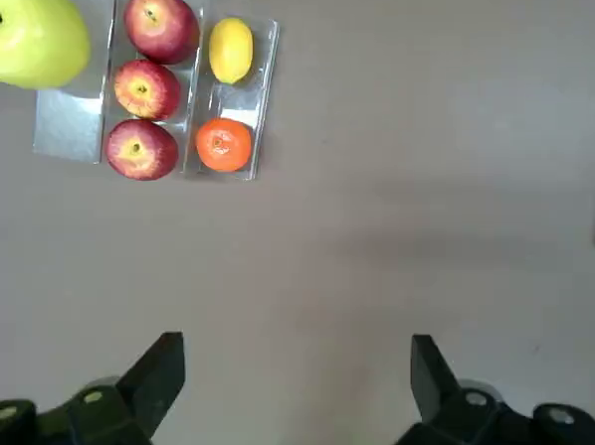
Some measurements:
In the left-right direction, how far is the lemon @ (231, 38) from the fingers? Use inches. -> Left 4.4 inches.
What forward distance along the tool axis separates the fingertips from the lemon @ (231, 38)? Use inches. -> About 14.4 inches.
vertical distance from gripper axis to the lemon @ (231, 38) (tool frame)? Use inches. -> Up 9.2 inches.
